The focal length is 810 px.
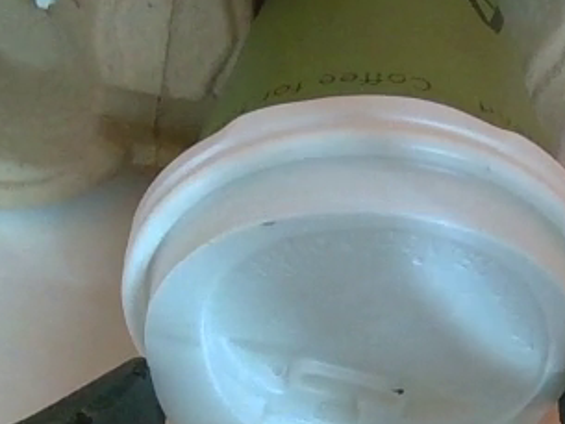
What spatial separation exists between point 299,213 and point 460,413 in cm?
4.7

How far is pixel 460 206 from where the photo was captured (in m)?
0.11

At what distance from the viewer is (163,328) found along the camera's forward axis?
0.13 m

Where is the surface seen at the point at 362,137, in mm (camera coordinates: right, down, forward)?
(12, -10, 115)

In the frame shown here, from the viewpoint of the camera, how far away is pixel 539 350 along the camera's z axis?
12.2 centimetres

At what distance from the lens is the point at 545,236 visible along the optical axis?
0.380ft

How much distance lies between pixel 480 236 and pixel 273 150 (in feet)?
0.11

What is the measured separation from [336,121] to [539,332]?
0.04 metres

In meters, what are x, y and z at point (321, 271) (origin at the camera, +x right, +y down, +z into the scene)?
(0.006, 0.009, 0.119)

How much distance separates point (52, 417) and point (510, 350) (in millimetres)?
68

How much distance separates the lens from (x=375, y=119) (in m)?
0.12

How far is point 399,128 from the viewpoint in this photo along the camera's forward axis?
4.52 inches

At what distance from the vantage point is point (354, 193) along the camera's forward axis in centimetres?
11.3

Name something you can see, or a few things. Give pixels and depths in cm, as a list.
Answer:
- white-lidded cup (365,321): 12.4 cm

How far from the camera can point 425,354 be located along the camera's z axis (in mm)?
125
